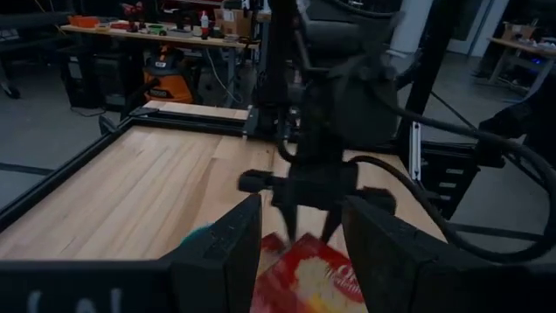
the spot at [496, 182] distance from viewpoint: 95.4 inches
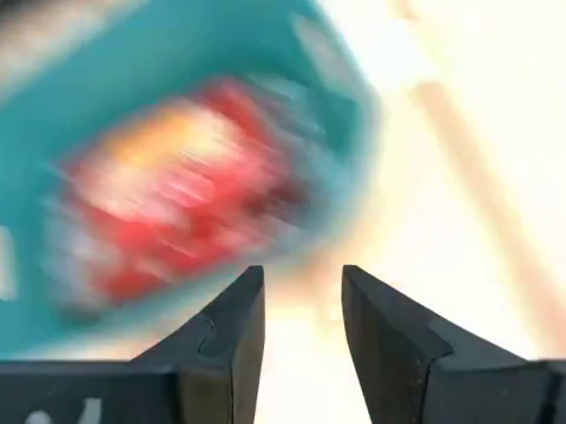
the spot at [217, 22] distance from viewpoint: 10.7 inches
